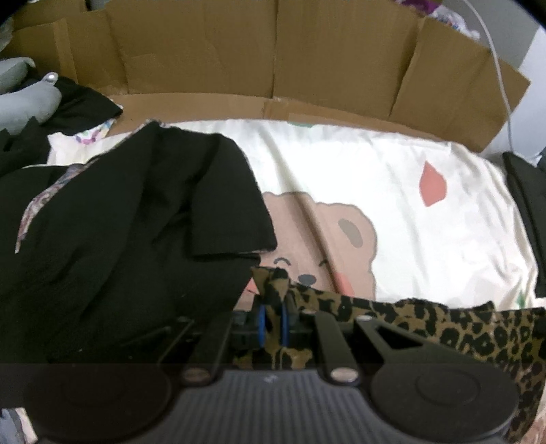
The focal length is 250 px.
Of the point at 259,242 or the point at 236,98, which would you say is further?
the point at 236,98

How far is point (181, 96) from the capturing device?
0.39 meters

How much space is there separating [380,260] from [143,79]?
0.58 meters

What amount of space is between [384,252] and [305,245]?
0.09 m

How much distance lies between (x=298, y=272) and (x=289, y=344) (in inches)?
5.78

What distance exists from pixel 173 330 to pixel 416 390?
82mm

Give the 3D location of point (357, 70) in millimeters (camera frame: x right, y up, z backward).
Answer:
(155, 323, -380)

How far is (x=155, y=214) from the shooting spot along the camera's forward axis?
0.23m

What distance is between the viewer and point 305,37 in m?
0.34

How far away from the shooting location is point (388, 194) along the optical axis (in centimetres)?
31.0

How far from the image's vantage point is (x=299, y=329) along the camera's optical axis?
0.10 meters

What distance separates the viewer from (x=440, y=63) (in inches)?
11.67

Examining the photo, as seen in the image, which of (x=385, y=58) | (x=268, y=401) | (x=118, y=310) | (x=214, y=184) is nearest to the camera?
(x=268, y=401)

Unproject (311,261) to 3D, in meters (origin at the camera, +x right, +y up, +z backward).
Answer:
(0.037, -0.019, -0.255)

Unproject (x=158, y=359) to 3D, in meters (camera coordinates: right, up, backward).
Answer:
(-0.035, -0.036, -0.066)

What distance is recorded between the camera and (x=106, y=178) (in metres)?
0.21

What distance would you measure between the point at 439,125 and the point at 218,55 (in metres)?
0.46

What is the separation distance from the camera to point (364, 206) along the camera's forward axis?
11.65 inches

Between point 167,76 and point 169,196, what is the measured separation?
1.248ft

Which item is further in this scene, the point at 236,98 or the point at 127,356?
the point at 236,98

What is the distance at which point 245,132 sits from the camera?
0.33 metres

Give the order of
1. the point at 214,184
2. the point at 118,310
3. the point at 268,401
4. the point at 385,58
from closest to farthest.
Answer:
the point at 268,401
the point at 118,310
the point at 214,184
the point at 385,58

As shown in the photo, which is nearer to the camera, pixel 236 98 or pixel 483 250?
pixel 483 250
